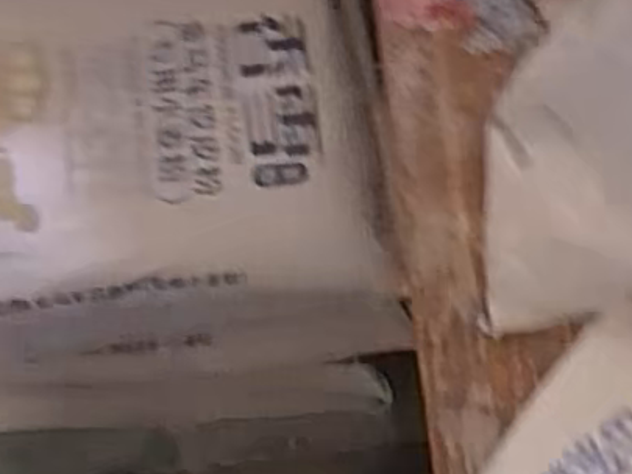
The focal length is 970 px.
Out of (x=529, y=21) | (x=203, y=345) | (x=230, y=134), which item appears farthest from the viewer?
(x=203, y=345)

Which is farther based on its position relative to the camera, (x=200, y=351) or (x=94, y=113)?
(x=200, y=351)

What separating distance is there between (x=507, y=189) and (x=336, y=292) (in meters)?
0.266

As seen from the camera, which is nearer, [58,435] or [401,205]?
[401,205]

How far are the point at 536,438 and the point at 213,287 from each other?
1.220ft

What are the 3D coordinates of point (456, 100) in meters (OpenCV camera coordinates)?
(0.132, -0.129, 0.929)

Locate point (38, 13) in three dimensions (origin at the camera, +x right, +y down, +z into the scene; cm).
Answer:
(-32.7, -26.3, 113.8)

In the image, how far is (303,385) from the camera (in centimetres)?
130.1

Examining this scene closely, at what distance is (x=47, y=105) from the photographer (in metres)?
1.027

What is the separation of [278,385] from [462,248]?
48.2 cm

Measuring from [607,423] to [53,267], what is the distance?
1.842 feet

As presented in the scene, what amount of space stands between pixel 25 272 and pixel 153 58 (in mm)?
266

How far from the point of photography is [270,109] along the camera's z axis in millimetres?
1023

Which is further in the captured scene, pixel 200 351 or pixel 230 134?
pixel 200 351

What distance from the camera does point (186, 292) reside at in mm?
1010

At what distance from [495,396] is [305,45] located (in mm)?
428

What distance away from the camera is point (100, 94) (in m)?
1.046

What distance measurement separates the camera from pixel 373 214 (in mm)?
1017

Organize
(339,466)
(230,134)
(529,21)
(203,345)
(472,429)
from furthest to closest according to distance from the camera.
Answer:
1. (339,466)
2. (203,345)
3. (230,134)
4. (529,21)
5. (472,429)

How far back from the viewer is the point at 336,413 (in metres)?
1.444

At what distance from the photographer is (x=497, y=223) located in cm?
84.8

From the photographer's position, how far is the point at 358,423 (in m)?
1.437

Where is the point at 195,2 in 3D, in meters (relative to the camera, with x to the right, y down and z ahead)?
(-0.138, -0.269, 1.120)
